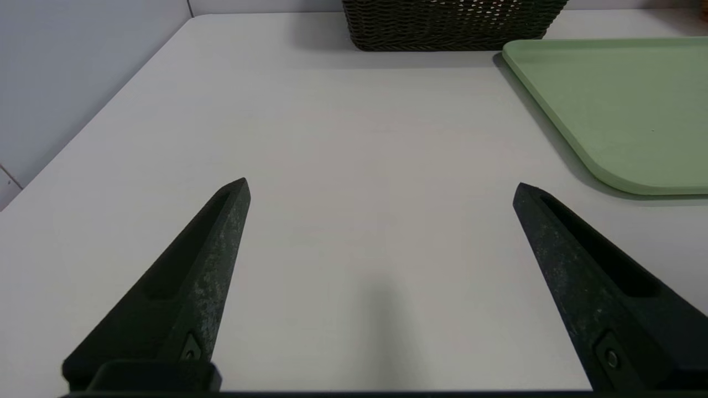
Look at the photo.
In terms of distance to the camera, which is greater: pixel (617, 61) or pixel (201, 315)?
Looks like pixel (617, 61).
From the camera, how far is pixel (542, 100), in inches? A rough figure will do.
That's 13 inches.
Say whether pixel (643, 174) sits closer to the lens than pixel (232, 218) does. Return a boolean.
False
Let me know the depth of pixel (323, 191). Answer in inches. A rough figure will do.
It's 10 inches away.
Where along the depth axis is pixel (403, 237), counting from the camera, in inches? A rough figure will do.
About 9 inches from the camera.
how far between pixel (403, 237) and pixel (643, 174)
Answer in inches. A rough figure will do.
roughly 7 inches
